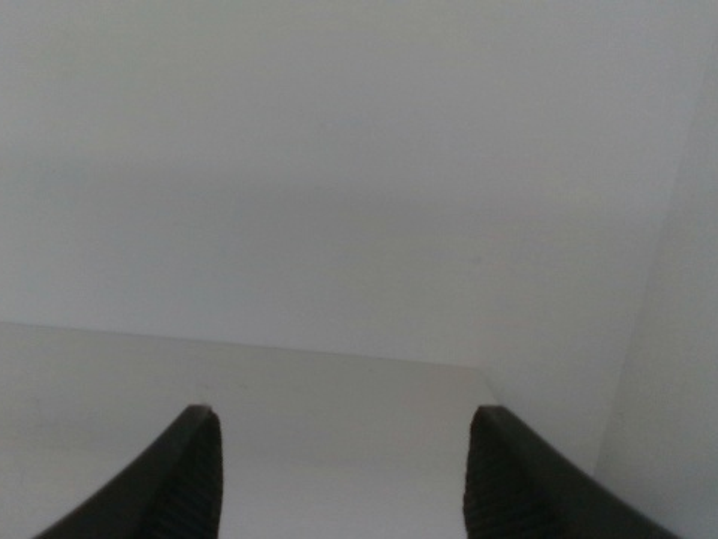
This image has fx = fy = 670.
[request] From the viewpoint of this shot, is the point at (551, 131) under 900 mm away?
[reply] Yes.
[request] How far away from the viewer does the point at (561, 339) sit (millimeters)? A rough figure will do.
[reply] 679
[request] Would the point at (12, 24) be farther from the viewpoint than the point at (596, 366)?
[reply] No.
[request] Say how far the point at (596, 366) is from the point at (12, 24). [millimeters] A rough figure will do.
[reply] 624
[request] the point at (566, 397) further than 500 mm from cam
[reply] Yes.
